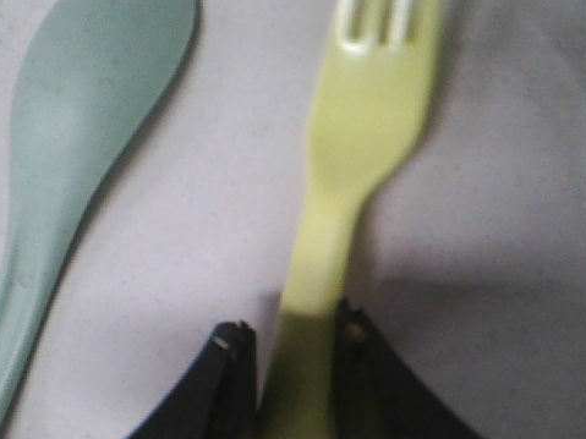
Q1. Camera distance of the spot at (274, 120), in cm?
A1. 13.8 cm

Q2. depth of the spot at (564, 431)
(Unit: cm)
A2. 12.4 cm

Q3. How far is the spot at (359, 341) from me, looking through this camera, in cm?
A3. 10.1 cm

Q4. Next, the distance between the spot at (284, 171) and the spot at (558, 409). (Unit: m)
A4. 0.075 m

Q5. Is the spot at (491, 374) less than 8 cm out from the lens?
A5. No

